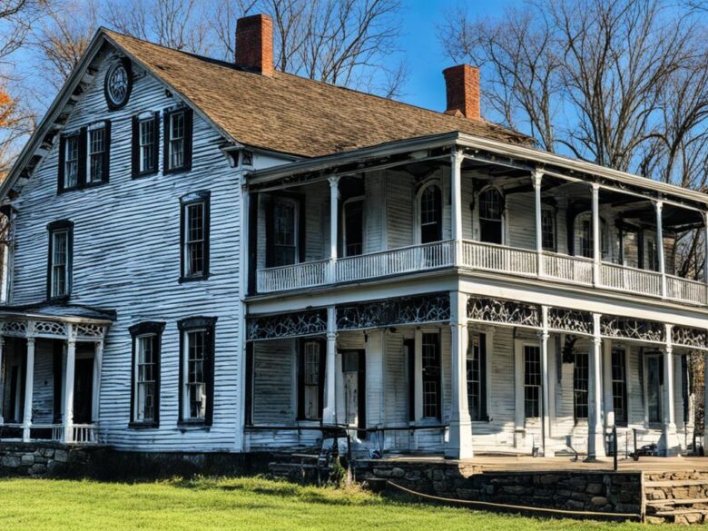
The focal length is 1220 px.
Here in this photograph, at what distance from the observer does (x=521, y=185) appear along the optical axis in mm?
28856

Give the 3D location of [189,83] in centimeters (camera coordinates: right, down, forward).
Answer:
(-403, -445, 2996)

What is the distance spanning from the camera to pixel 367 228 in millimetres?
27530

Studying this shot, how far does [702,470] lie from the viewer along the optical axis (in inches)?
850

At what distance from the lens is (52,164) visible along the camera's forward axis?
109 ft

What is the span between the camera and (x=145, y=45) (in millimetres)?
32013

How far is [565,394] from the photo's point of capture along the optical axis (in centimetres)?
2989

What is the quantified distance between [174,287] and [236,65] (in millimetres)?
7840

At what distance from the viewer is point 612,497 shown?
1909cm

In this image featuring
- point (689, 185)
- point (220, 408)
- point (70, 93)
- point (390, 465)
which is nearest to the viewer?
point (390, 465)

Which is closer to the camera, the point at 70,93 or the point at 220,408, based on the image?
the point at 220,408

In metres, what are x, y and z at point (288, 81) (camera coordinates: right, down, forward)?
(-1.86, -5.20, 34.50)

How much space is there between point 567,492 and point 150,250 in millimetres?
13769

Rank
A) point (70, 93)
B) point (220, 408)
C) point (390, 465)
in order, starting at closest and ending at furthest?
point (390, 465), point (220, 408), point (70, 93)

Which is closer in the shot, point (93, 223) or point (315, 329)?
point (315, 329)

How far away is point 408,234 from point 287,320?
3.45 m

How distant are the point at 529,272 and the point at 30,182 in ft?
51.5

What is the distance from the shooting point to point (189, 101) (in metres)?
28.7

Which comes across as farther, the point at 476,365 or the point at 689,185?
the point at 689,185

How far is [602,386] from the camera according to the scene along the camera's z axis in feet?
101

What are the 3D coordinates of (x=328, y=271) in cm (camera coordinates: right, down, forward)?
(-54, 13, 2563)

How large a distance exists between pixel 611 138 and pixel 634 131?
89cm

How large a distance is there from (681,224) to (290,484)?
1583 cm
